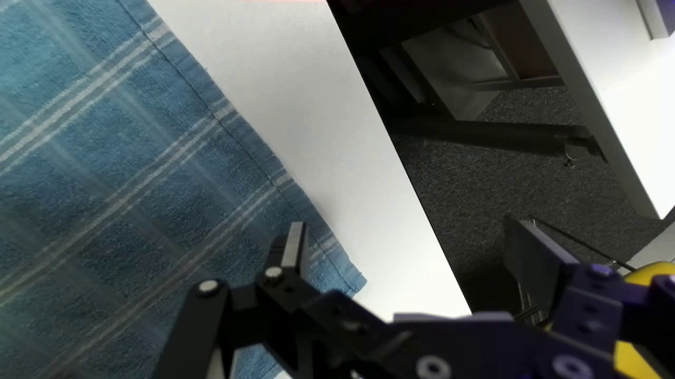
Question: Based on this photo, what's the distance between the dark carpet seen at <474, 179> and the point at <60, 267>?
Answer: 1187 millimeters

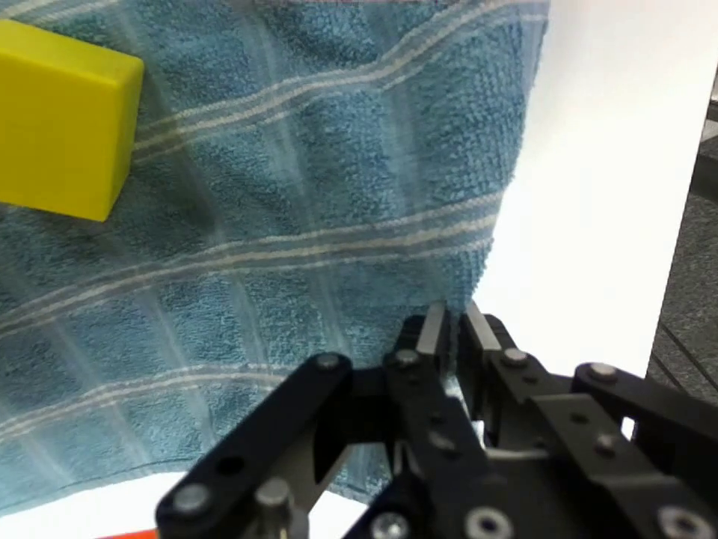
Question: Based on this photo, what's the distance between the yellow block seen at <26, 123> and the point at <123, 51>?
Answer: 49 millimeters

